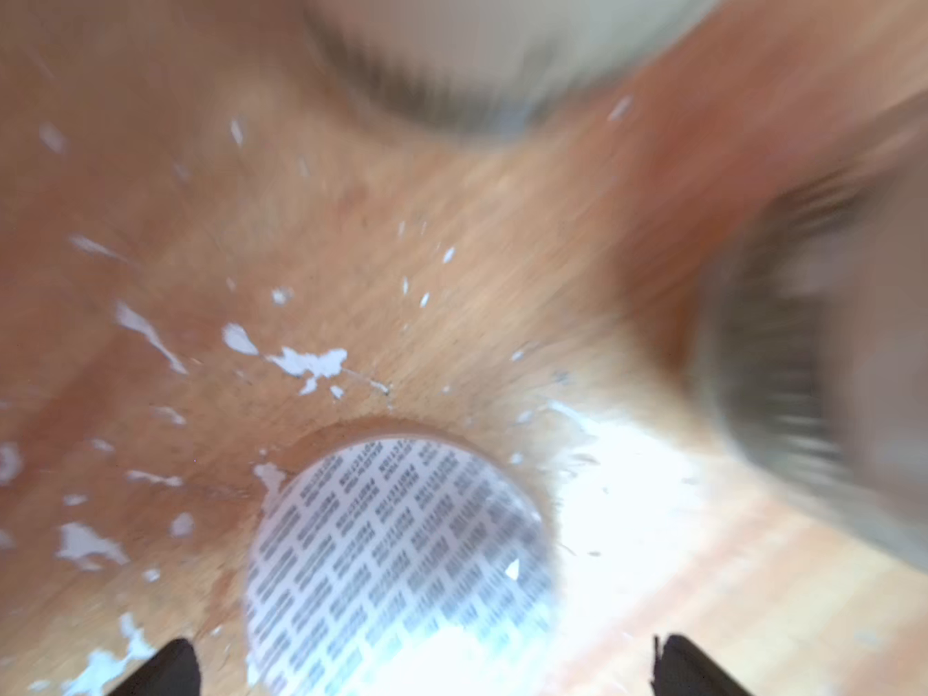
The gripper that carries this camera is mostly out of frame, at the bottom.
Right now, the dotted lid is three centimetres from the gripper tips.
